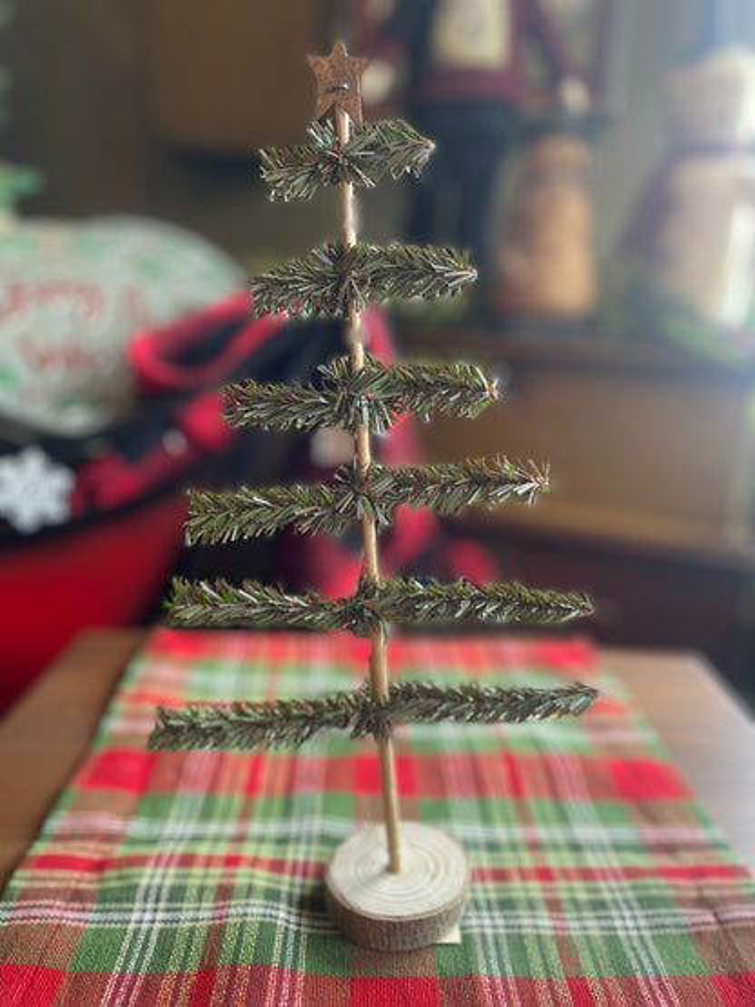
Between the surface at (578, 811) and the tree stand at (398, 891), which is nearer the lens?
The tree stand at (398, 891), I think.
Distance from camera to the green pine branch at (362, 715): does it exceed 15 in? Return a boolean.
True
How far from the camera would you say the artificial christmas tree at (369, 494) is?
Roughly 67.7 cm.
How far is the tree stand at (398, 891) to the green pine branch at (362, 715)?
roughly 10.2 cm
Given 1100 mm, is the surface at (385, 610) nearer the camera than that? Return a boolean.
True
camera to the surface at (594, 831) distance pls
It's about 84.4 cm away.
